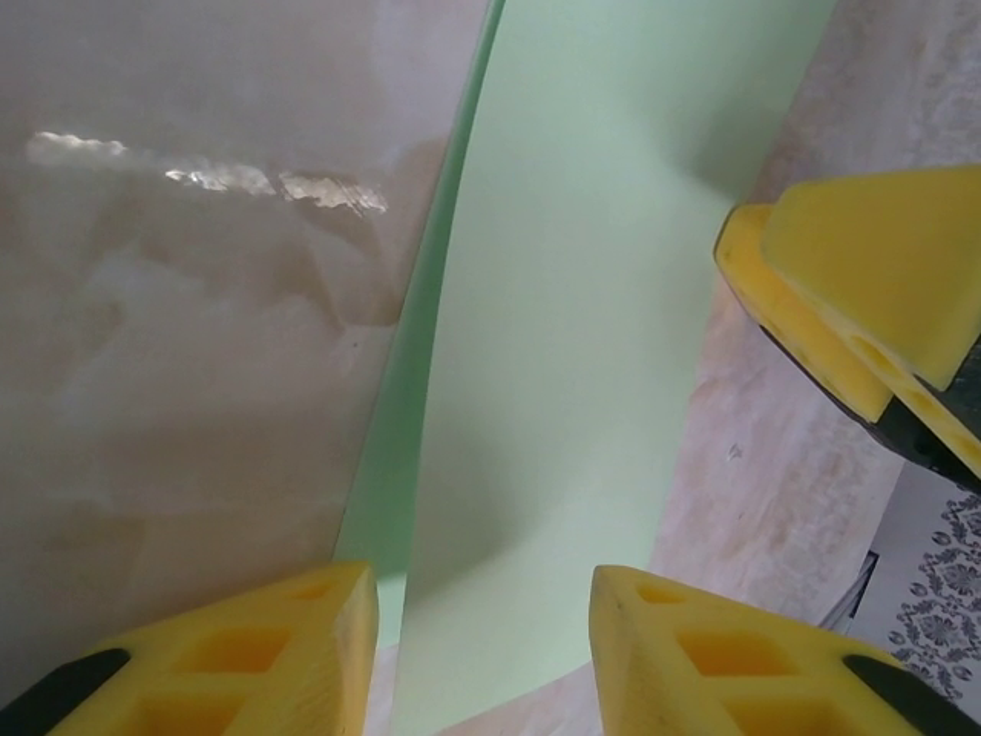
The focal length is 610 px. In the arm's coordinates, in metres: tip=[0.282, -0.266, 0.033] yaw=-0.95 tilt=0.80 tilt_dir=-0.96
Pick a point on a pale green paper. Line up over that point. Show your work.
Pale green paper: pixel (629, 114)
Going straight down, the gripper lands at: (408, 534)
Offset right in the picture ≈ 0.054 m
Offset up in the picture ≈ 0.066 m
Picture right, in the arm's axes = (cos(yaw), sin(yaw)) = (cos(-0.95), sin(-0.95)) = (0.582, -0.813)
Picture up, in the arm's axes = (-sin(yaw), cos(yaw)) = (0.813, 0.582)
Move = offset right × picture right + offset up × picture up = 0.054 × (0.582, -0.813) + 0.066 × (0.813, 0.582) = (0.085, -0.005) m
New position = tip + move = (0.282, -0.266) + (0.085, -0.005) = (0.367, -0.271) m
Length of the move = √(0.085² + (-0.005)²) = 0.085 m
Lined up to begin with (within 0.02 m)? 0.085 ≥ 0.02, so no
